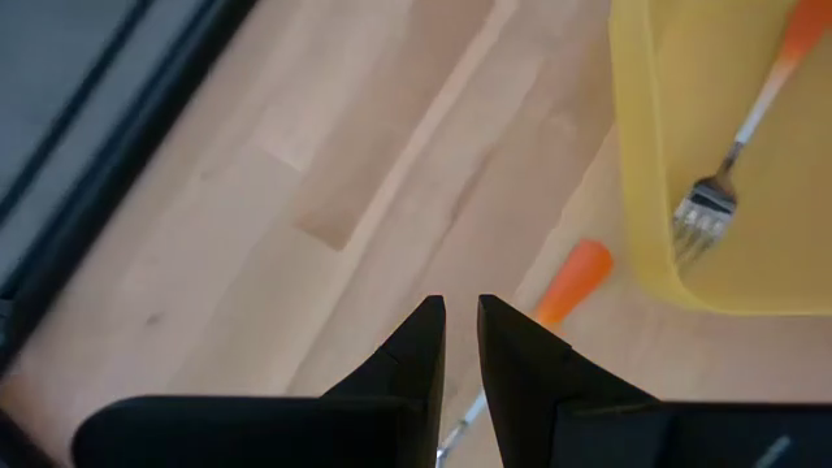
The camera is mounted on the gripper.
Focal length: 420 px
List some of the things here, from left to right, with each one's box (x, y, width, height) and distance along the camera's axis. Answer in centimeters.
1. orange handled fork: [436, 239, 178, 229], 21.5 cm
2. yellow plastic bin: [611, 0, 221, 315], 22.6 cm
3. orange handled fork: [673, 0, 159, 270], 19.1 cm

